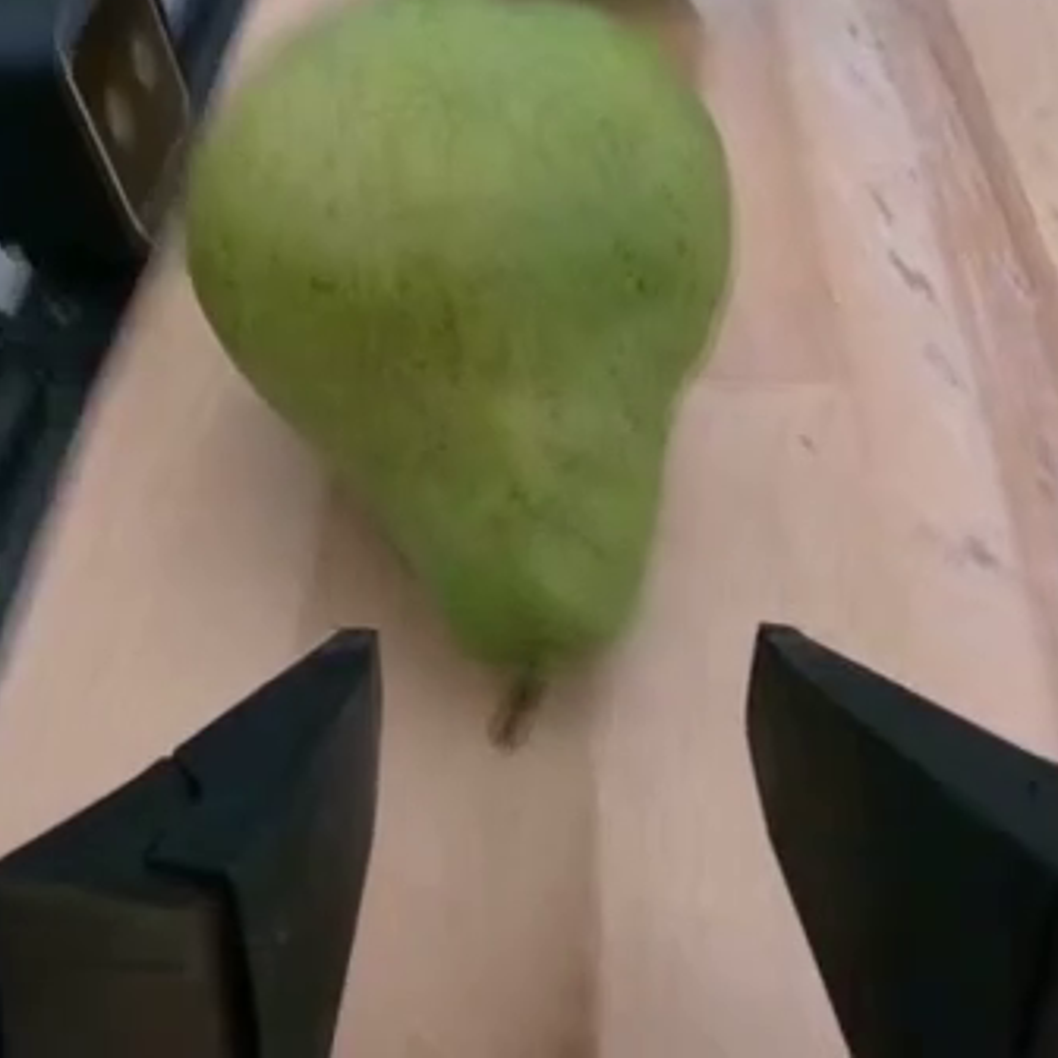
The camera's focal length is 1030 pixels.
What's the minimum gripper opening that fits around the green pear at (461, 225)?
69 mm.

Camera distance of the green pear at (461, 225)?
122 mm.

